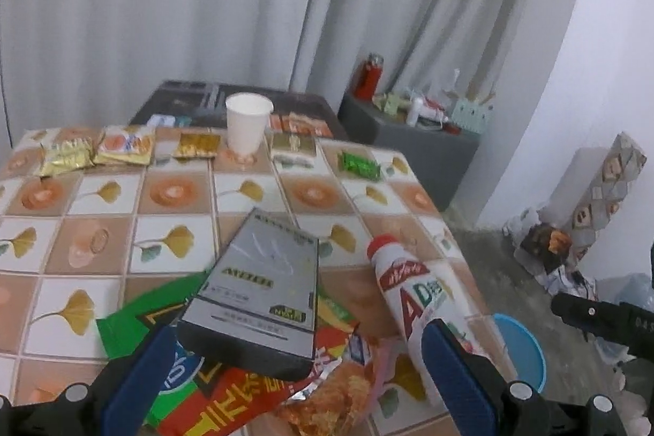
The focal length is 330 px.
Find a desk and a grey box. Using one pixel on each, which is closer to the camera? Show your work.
Desk: at (29, 239), depth ≈ 29.1 cm
Grey box: at (260, 292), depth ≈ 21.7 cm
Depths: 21.7 < 29.1
Answer: grey box
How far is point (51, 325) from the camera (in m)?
0.23
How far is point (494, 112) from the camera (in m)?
1.25
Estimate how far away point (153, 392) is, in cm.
8.6
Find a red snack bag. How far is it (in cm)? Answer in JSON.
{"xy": [222, 404], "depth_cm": 17.5}
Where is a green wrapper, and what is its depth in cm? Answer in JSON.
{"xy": [136, 318], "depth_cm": 24.3}
